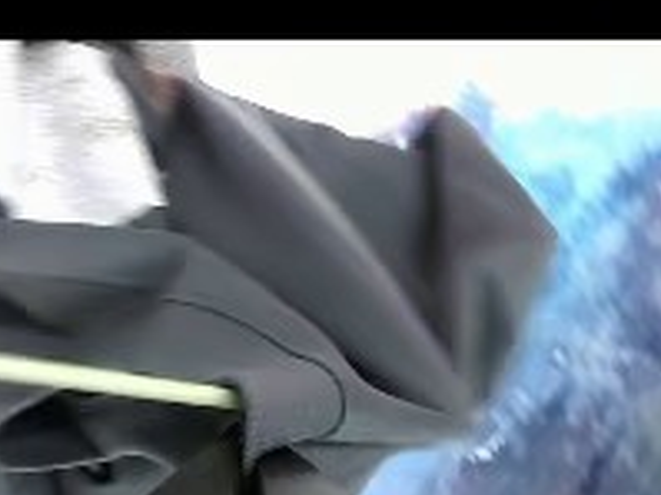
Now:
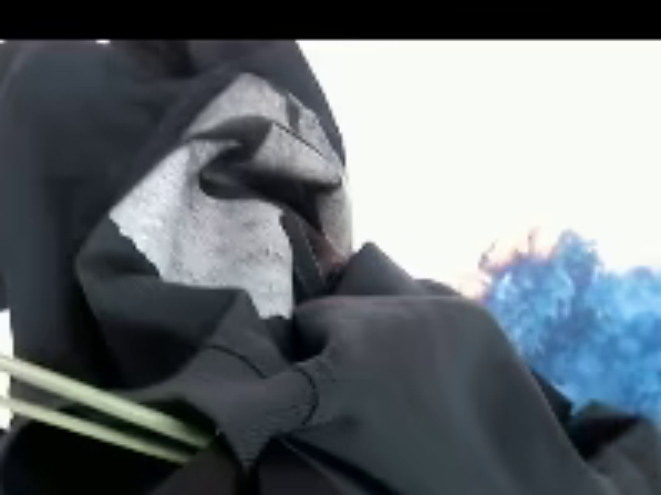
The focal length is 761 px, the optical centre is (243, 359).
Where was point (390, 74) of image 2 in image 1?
out of view
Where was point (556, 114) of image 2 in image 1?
out of view
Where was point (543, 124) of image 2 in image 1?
out of view
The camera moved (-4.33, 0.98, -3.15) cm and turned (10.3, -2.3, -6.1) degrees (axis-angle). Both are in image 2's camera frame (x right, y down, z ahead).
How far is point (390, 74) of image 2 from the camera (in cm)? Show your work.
Match in image 1: out of view, so can't triangulate
Depth ≈ 45.1 cm
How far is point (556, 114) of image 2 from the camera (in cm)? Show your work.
Match in image 1: out of view, so can't triangulate
Depth ≈ 44.7 cm
